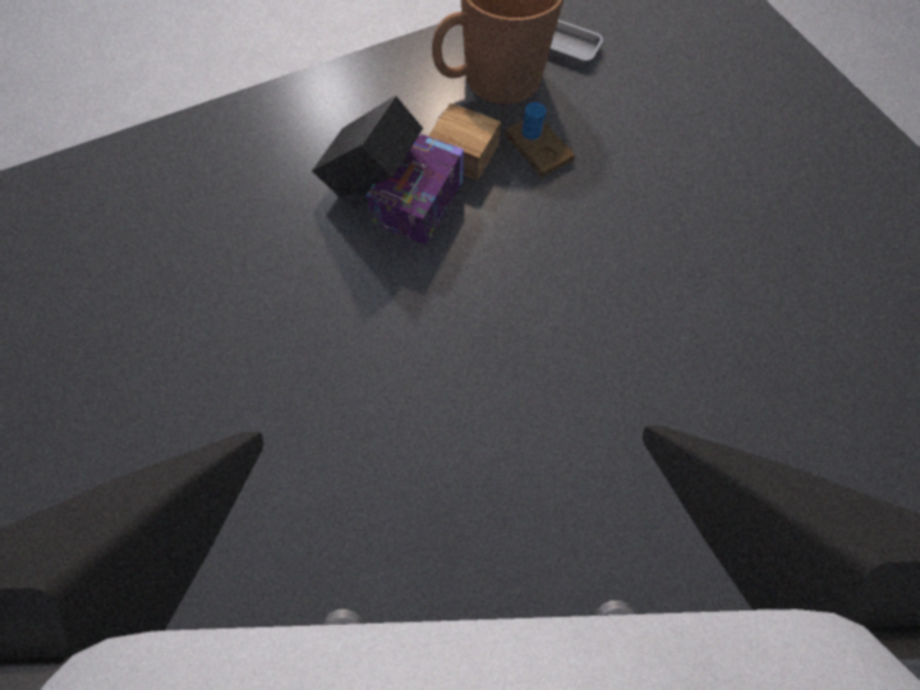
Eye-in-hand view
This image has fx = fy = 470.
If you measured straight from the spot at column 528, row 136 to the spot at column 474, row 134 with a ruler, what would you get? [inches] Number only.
2.3
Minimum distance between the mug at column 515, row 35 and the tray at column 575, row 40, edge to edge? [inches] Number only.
0.3
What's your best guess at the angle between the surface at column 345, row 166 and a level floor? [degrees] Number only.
90
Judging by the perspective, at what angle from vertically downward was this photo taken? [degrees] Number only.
20
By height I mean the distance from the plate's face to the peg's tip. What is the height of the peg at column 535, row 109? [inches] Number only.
1.1
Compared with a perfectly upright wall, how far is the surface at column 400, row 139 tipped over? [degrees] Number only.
43
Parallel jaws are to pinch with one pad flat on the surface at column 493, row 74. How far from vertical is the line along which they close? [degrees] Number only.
85
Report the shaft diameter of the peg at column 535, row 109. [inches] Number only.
0.8
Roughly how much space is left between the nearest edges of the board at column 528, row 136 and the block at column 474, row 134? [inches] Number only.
0.5
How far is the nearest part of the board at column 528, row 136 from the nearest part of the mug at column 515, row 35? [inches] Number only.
1.1
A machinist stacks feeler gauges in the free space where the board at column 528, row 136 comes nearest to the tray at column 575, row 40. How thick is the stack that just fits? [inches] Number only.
3.5
